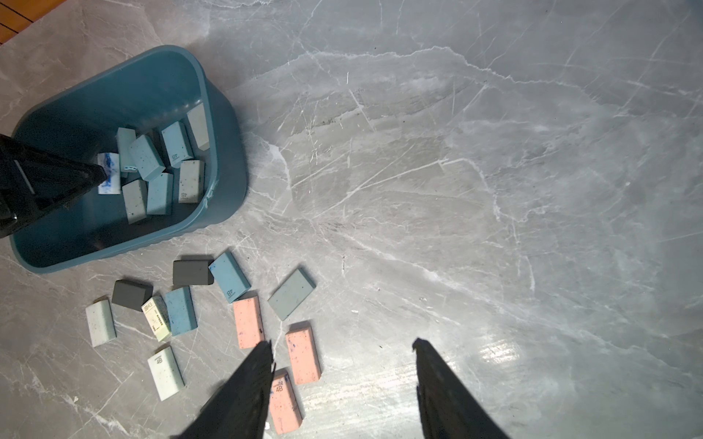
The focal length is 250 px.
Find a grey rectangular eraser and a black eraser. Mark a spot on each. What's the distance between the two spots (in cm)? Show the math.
Grey rectangular eraser: pixel (296, 288), depth ≈ 24.1 cm
Black eraser: pixel (130, 293), depth ≈ 28.1 cm
Offset across the image ≈ 19.8 cm
Depth offset = 28.1 - 24.1 = 4.0 cm
Distance = √(offset across the image² + depth offset²) = √(19.8² + 4.0²) = 20.2 cm
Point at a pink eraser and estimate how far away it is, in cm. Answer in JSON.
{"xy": [298, 339], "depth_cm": 23.6}
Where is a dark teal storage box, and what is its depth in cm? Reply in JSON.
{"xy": [145, 93], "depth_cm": 26.8}
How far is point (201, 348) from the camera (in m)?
0.267
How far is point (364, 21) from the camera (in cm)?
26.0
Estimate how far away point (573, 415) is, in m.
0.196
